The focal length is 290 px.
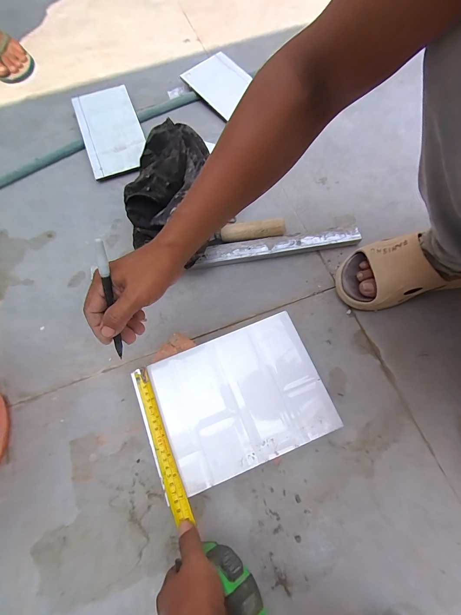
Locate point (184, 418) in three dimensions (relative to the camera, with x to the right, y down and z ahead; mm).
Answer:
(-63, 152, 397)

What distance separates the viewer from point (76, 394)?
47.3 centimetres

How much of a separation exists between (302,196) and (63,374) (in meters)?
0.560

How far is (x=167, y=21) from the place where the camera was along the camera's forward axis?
833 mm

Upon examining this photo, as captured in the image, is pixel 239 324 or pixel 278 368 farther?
pixel 239 324

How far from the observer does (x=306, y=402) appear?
0.401 metres

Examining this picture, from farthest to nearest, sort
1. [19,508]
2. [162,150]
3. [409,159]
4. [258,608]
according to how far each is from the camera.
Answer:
[409,159] → [162,150] → [19,508] → [258,608]

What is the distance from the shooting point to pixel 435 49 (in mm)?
210

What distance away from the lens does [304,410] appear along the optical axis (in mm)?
397

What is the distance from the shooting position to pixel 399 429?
435 millimetres

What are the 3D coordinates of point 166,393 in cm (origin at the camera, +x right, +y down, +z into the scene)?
(-9.1, 12.2, 40.7)

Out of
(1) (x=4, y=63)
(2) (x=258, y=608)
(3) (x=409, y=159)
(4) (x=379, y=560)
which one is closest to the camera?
(2) (x=258, y=608)

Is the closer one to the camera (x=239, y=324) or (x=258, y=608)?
(x=258, y=608)

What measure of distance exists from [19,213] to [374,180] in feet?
2.467

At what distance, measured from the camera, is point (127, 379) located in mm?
477

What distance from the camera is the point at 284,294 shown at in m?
0.524

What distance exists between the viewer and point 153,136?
0.526 metres

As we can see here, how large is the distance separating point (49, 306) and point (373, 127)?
2.499ft

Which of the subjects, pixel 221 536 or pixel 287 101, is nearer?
pixel 287 101

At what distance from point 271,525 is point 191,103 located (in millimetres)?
857

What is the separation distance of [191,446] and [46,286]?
399 millimetres

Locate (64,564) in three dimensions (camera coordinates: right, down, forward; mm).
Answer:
(-225, 348, 391)
